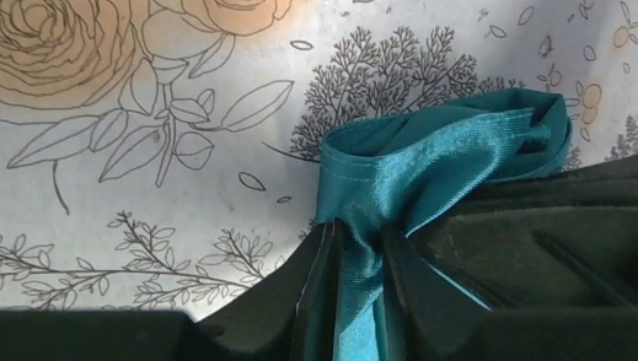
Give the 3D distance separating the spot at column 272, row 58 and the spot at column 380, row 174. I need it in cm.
It's about 3.9 cm.

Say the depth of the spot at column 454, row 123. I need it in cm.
About 13.4 cm.

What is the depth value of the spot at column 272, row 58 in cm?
Looks like 12.9 cm.

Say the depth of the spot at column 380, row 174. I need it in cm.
Around 13.2 cm.

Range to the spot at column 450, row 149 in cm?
Estimated at 13.6 cm.

